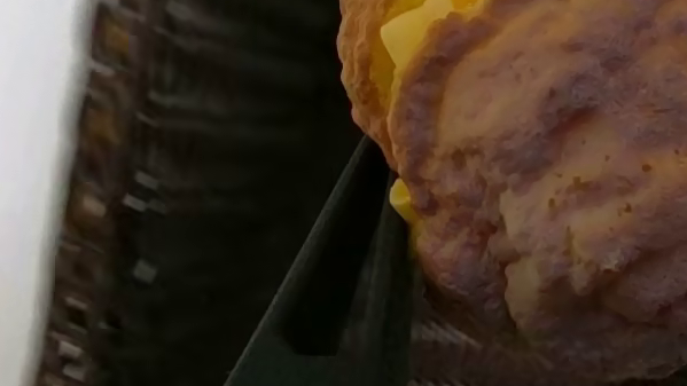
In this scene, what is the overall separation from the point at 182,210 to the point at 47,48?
12.1 cm

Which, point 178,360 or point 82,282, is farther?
point 178,360

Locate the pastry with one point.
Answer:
(610, 85)

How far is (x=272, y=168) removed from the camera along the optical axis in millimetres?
253

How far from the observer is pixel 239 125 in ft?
0.764

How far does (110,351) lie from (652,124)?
160 millimetres

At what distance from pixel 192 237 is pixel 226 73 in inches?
1.86

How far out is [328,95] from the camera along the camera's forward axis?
0.898 ft

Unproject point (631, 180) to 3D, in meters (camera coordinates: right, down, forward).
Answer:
(0.034, -0.001, 0.084)

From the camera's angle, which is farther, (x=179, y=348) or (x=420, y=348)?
(x=420, y=348)

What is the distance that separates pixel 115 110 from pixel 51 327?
5.4 centimetres

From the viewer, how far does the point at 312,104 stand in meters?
0.268

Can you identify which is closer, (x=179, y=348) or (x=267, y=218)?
(x=179, y=348)

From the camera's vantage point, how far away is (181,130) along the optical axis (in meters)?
0.210

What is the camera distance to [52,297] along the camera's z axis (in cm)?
19.6

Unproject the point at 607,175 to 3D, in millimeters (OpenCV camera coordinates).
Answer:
(31, -2, 85)

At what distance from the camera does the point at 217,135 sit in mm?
225

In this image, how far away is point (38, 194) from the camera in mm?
305
